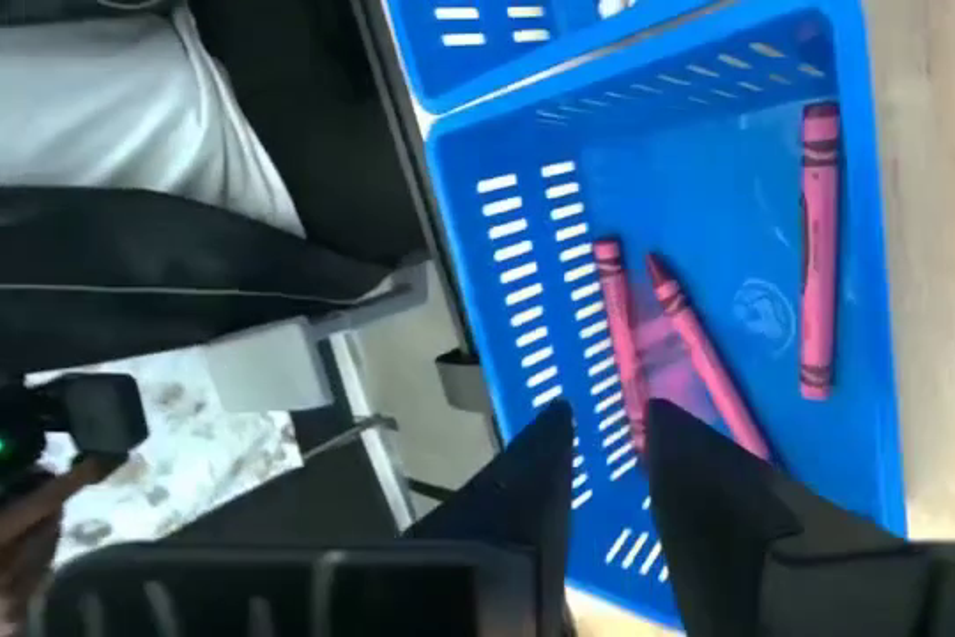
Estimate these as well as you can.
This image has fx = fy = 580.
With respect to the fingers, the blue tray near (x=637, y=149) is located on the right.
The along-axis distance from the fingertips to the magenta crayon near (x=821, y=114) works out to 0.047 m.
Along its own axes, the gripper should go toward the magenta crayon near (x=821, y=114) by 0.051 m right and 0.054 m up.
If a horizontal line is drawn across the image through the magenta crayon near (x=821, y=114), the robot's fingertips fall below it.
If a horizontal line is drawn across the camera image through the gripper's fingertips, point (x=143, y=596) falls below it.
